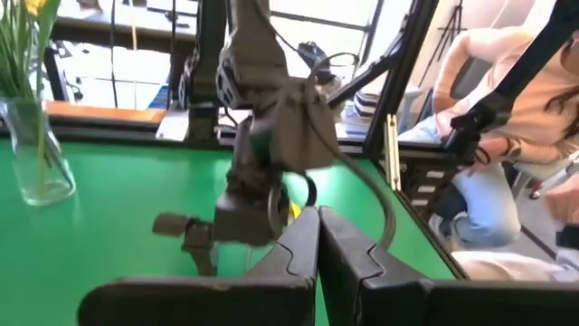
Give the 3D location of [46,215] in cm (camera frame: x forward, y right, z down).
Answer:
(37.0, -31.3, 6.2)

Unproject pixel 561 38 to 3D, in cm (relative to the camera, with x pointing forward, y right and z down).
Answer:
(52.5, 48.6, -23.0)

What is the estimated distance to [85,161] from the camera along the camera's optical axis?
0.475 metres

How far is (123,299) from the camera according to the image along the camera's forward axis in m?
0.035

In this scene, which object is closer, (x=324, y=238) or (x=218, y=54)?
(x=324, y=238)

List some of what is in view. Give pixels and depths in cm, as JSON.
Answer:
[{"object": "seated person", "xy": [530, 110], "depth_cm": 100.5}]

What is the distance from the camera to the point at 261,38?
29.9 centimetres

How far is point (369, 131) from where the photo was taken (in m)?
0.626

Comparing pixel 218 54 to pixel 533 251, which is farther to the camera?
pixel 533 251

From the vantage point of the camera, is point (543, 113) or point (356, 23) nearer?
point (543, 113)

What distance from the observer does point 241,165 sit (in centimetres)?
28.3

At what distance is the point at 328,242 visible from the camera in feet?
0.264

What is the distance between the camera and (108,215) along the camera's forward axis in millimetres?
389

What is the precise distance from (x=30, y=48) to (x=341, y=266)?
397 mm

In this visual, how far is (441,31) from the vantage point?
308.9cm

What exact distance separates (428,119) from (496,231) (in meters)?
0.526

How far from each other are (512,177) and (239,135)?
130.5 centimetres

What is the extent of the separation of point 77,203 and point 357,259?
0.454 meters
